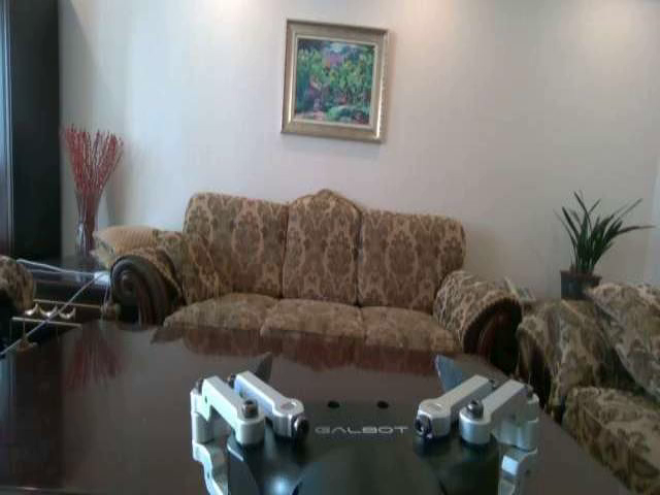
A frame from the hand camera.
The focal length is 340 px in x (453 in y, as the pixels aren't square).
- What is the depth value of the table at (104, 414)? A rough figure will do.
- 79 centimeters.
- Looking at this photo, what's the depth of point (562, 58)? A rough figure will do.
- 253 centimeters.
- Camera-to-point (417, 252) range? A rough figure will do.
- 231 centimeters.
